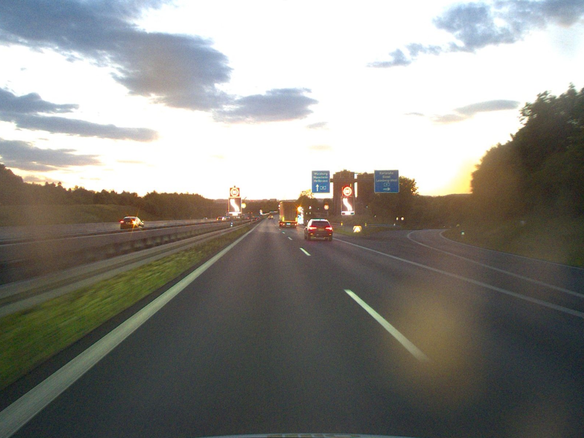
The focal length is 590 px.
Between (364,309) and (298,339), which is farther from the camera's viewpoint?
(364,309)

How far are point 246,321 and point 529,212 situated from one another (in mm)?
50107

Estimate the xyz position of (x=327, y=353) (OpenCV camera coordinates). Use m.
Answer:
(0.41, 1.47, 6.76)

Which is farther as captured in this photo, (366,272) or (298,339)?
(366,272)

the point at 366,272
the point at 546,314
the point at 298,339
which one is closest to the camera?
the point at 298,339

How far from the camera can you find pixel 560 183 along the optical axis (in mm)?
40901

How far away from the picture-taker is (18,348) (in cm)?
645

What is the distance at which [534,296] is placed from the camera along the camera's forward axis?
12173mm

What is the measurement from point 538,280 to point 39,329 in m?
12.6

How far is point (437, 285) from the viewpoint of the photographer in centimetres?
1402

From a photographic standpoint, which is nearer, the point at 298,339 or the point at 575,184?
the point at 298,339

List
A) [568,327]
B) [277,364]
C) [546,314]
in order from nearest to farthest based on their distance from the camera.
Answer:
[277,364]
[568,327]
[546,314]

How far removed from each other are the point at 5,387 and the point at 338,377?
3.05m

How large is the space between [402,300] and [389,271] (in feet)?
20.9

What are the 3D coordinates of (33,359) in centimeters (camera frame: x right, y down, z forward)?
(-278, 143, 629)

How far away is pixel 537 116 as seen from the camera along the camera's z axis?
53.3 metres

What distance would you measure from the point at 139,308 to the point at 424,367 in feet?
17.5

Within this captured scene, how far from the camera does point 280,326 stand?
8.40 meters

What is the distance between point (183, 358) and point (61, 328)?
218 cm

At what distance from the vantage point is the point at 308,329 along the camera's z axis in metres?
8.14

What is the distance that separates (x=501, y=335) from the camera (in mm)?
7867

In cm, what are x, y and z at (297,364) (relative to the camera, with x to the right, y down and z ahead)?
(6, 147, 626)

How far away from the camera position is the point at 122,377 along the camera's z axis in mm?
5589
